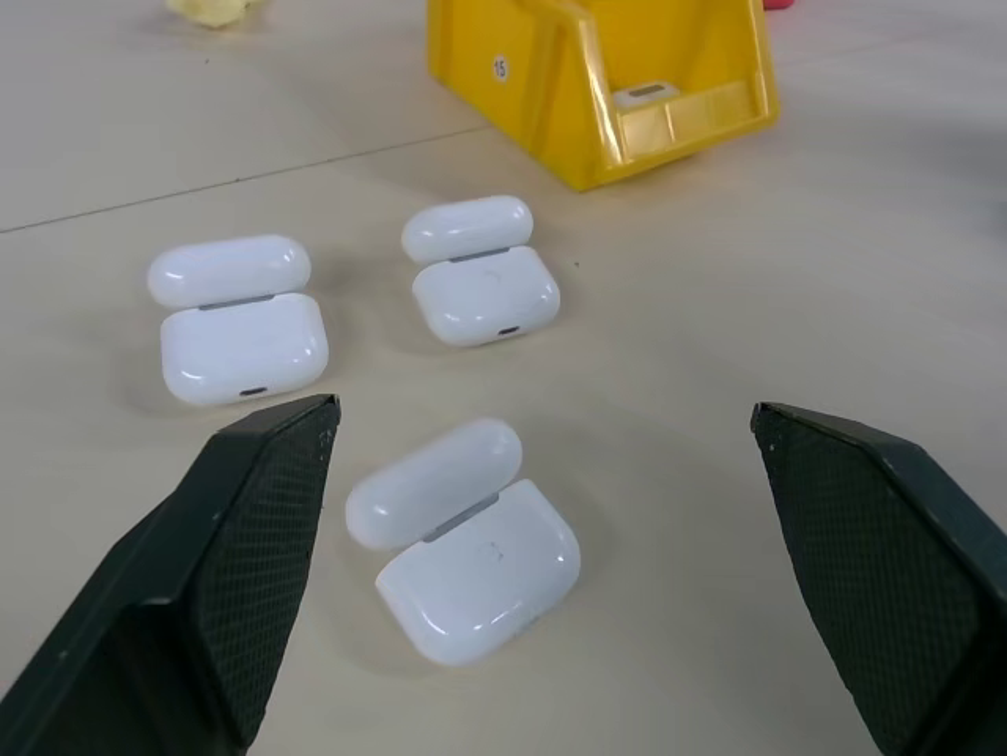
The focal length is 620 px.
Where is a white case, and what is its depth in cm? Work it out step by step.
Pixel: (488, 290)
Endpoints: (413, 286), (537, 256)
Apparent size = sqrt((537 - 413)**2 + (286 - 256)**2) = 128 px
Real size ~ 4.9 cm
Distance from the camera = focal length * real size / apparent size = 620 * 4.9 / 128 = 23.7 cm
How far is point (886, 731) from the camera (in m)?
0.067
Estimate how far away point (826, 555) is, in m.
0.079
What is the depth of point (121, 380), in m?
0.210
